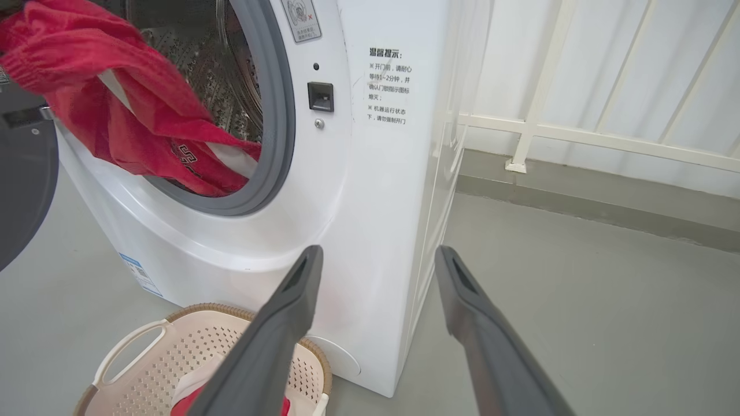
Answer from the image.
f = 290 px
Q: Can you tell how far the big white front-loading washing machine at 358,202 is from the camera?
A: 9.7 in from the camera.
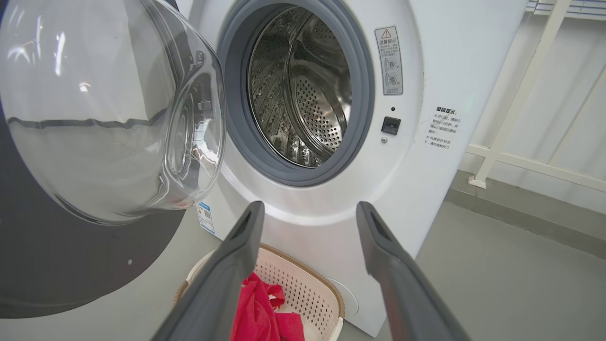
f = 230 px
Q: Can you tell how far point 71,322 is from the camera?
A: 17.9 in from the camera.
